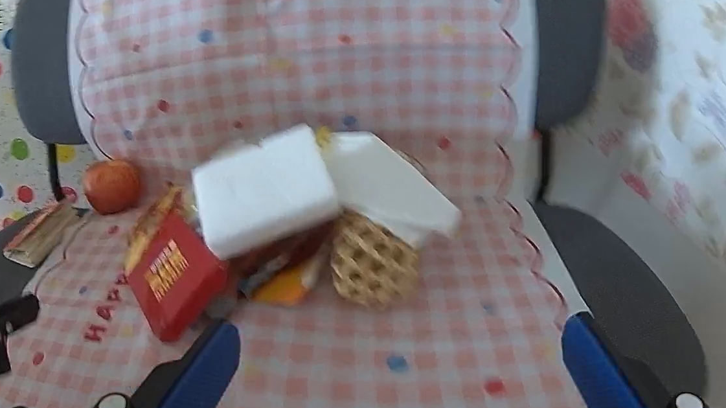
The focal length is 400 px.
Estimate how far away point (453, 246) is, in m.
0.452
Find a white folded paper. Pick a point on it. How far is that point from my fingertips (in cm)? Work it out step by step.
Where the fingertips would meet: at (402, 321), depth ≈ 12.9 cm
White folded paper: at (393, 182), depth ≈ 34.3 cm
Ahead = object depth − fingertip depth = 34.3 − 12.9 = 21.4 cm
Right of the fingertips ≈ -0.6 cm
Down from the fingertips ≈ -6.2 cm
Straight-line distance = √(ahead² + right² + down²) = √(21.4² + (-0.6)² + (-6.2)²) = 22.3 cm
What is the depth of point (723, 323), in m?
0.443
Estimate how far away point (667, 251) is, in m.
0.563
